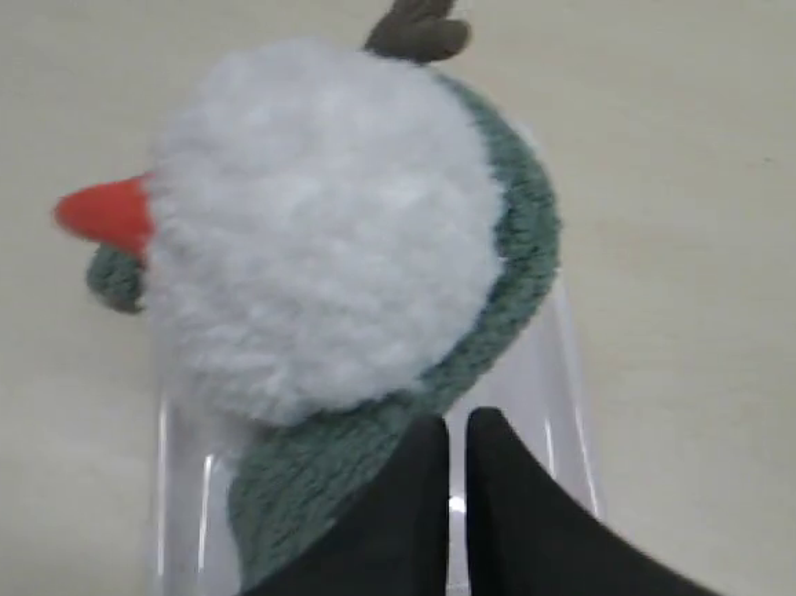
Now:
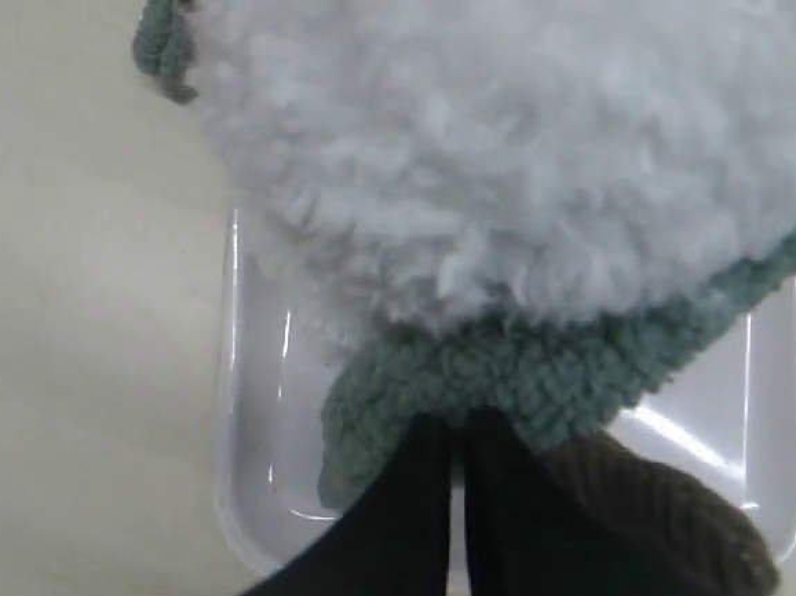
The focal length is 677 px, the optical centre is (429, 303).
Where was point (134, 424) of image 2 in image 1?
[86, 563]
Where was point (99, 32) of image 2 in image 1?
[56, 270]
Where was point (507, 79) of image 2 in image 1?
[287, 297]
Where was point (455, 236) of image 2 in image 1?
[279, 370]
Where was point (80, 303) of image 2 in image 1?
[41, 471]
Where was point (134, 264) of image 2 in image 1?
[84, 437]
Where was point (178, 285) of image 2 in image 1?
[119, 448]
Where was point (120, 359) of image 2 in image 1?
[74, 512]
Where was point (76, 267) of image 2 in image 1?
[38, 444]
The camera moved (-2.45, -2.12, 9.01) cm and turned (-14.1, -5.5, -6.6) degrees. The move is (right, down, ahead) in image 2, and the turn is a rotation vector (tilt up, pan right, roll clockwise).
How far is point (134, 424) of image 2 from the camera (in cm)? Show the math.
Match in image 1: (86, 563)
Lens distortion: small
Without the rotation = (86, 563) rotated by (14.1, 5.5, 6.6) degrees = (164, 346)
Parallax in y = 346 − 424 = -78 px
Pixels from centre = 346 − 303 = 43 px
Depth = (focal length × move down − pixels from centre × move ahead) ÷ parallax = (677 × (-2.12) − 43 × 9.01) ÷ (-78) = (-1435.24 − 387.43) ÷ (-78) = -1822.67 ÷ (-78) = 23.4 cm
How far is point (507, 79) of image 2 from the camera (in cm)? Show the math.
Match in image 1: (287, 297)
Lens distortion: small
Without the rotation = (287, 297) rotated by (14.1, 5.5, 6.6) degrees = (361, 115)
Parallax in x = 361 − 507 = -146 px
Pixels from centre = 361 − 429 = -68 px
Depth = (focal length × move right − pixels from centre × move ahead) ÷ parallax = (677 × (-2.45) − (-68) × 9.01) ÷ (-146) = (-1658.65 − (-612.68)) ÷ (-146) = -1045.97 ÷ (-146) = 7.2 cm
